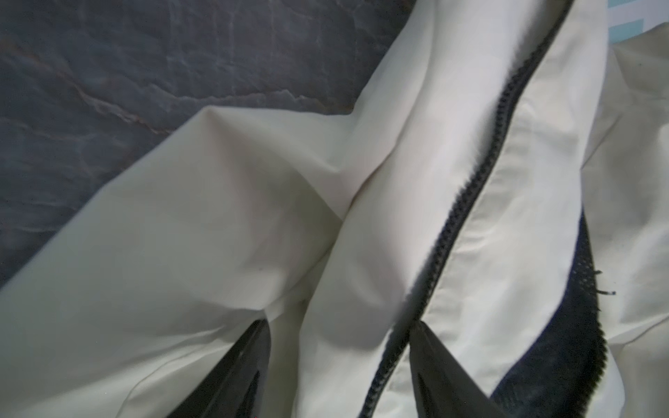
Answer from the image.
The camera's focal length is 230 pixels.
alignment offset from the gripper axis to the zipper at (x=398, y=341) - 2.6cm right, 0.8cm down.
